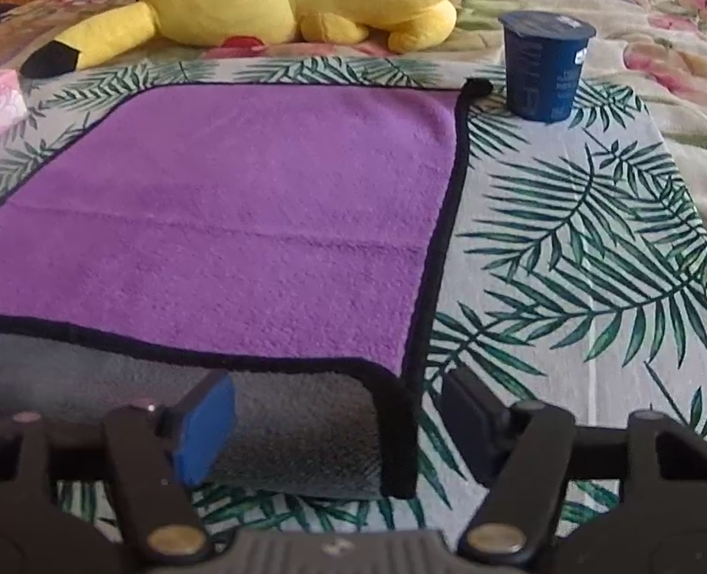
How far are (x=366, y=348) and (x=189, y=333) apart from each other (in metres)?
0.07

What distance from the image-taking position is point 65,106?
424mm

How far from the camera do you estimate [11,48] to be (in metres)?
0.62

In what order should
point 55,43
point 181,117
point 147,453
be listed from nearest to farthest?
1. point 147,453
2. point 181,117
3. point 55,43

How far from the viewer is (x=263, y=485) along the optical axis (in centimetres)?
16.0

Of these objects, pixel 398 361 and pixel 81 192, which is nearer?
pixel 398 361

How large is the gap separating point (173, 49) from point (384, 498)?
21.29 inches

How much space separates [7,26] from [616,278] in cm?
91.7

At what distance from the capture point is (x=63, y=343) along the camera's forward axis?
208mm

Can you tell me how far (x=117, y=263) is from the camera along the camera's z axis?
25.4cm

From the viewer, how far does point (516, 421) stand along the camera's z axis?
9.3cm

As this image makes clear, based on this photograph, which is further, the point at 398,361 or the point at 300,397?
the point at 398,361

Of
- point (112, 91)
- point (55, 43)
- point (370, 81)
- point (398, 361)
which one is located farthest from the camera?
point (55, 43)

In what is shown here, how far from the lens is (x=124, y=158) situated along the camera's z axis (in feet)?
1.09

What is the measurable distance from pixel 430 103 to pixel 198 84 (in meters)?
0.20

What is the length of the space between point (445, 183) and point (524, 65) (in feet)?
0.37

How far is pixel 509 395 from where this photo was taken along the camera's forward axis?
0.632 feet

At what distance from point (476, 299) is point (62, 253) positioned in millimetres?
213

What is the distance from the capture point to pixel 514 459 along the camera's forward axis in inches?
2.99

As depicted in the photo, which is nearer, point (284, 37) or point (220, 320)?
point (220, 320)

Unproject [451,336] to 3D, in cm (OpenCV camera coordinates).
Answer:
(3.9, 2.0, 21.5)

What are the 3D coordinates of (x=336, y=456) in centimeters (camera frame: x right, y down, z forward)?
(-0.5, 4.8, 14.9)

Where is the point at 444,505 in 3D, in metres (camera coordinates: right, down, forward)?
(0.029, 0.070, 0.164)
